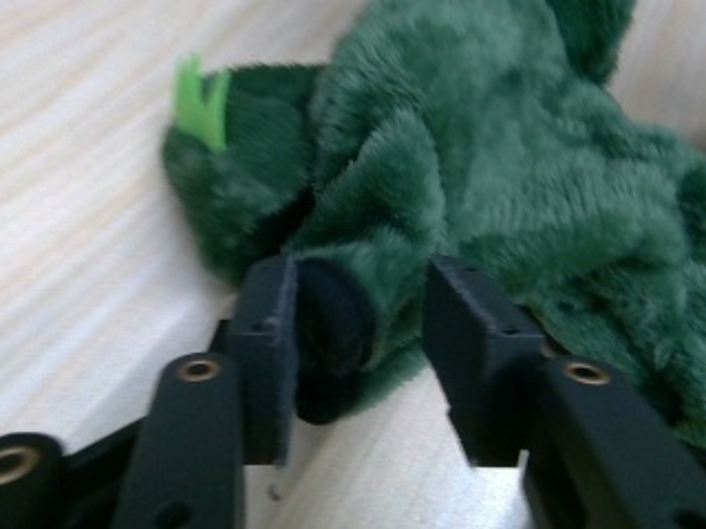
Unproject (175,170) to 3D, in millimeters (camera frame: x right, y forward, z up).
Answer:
(-53, 138, 28)

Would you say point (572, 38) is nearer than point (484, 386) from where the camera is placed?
No

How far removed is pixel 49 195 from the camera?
145 mm

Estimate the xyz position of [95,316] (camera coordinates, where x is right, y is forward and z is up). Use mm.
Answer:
(-73, 130, -15)

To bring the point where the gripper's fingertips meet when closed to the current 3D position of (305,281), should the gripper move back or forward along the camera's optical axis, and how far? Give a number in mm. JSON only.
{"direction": "back", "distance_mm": 22}

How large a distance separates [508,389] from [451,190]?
0.050 metres

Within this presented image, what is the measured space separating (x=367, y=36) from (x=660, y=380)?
0.386 ft

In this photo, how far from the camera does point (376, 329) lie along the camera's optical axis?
0.305 feet

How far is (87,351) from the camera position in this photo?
125 millimetres

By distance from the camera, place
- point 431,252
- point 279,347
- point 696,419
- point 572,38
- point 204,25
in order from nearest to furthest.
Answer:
1. point 279,347
2. point 431,252
3. point 696,419
4. point 572,38
5. point 204,25

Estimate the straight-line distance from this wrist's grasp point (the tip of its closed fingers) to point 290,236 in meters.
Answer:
0.026

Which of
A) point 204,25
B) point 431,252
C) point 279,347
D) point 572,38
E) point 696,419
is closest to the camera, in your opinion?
point 279,347

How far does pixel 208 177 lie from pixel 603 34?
0.483ft

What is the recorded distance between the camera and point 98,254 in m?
0.139

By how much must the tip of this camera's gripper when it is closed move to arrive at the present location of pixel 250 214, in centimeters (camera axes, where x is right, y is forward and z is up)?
(-2.8, 0.8, 2.0)

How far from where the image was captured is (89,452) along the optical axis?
2.44 inches

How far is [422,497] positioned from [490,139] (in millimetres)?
98

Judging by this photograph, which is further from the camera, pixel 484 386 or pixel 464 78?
pixel 464 78

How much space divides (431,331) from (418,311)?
1.1 cm

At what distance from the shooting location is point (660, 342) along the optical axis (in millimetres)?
137

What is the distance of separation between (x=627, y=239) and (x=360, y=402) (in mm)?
85

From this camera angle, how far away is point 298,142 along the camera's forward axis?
0.127 metres

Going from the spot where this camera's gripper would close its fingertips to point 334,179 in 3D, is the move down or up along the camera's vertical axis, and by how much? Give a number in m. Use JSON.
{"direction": "up", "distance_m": 0.028}

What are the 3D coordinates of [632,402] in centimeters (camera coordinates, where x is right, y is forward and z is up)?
(3.6, 6.5, -1.8)

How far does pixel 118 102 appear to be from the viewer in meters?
0.169

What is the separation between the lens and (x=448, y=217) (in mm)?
107
